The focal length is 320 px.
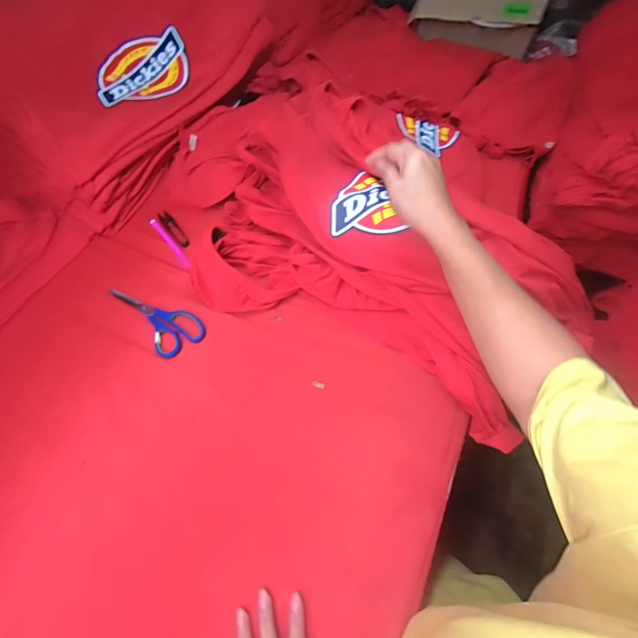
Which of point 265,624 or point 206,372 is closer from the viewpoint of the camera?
point 265,624

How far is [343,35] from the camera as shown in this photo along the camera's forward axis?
82.0cm

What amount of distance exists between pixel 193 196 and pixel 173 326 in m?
0.268

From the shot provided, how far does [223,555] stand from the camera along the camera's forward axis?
1.305 feet

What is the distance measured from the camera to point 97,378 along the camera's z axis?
482 mm

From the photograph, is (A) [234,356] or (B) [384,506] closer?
(B) [384,506]

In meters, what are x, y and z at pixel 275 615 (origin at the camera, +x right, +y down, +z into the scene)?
(-0.050, 0.337, 0.358)

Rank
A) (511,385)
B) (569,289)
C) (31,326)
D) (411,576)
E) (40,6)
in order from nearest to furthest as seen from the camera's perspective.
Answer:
(511,385) → (411,576) → (569,289) → (31,326) → (40,6)

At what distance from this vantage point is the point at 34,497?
41.0cm

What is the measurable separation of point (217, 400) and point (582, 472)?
16.12 inches

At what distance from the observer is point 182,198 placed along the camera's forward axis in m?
0.601

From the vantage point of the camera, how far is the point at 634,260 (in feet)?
2.137

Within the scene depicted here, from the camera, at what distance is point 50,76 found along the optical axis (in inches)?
20.34

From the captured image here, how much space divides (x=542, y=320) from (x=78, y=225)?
0.711 metres

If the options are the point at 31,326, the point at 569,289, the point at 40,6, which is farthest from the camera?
the point at 40,6

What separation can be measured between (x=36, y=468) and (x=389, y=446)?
18.78 inches

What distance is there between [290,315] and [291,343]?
0.046 metres

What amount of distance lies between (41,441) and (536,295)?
70.2 cm

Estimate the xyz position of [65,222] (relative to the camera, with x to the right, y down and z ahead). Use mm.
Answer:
(-444, -170, 552)

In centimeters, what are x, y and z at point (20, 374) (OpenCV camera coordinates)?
(-44.0, 8.2, 46.5)

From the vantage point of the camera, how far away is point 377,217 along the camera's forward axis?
17.26 inches

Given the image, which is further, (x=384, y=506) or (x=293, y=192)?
(x=293, y=192)

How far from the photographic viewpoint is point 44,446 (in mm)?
432
